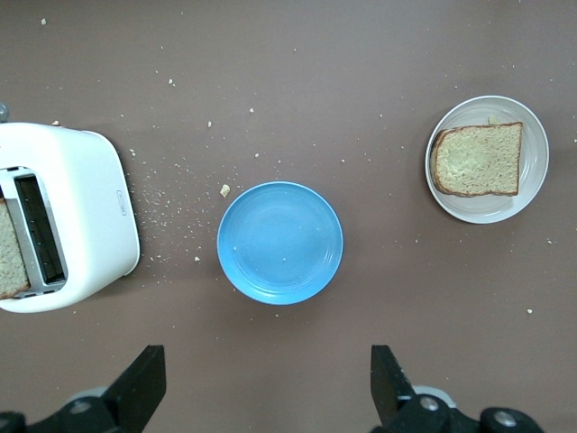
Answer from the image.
Say how the jaws should travel, in their own frame, to arrive at the toaster at x=81, y=207. Round it. Use a full sentence.
Answer: The displacement from the fingertips to the toaster at x=81, y=207 in the end-effector frame is 24 cm left, 6 cm up and 26 cm forward.
What's the spacing between the jaw tips and the blue plate at x=279, y=242? Round it. Use a full sentence.
Answer: The distance separating the blue plate at x=279, y=242 from the fingertips is 41 cm.
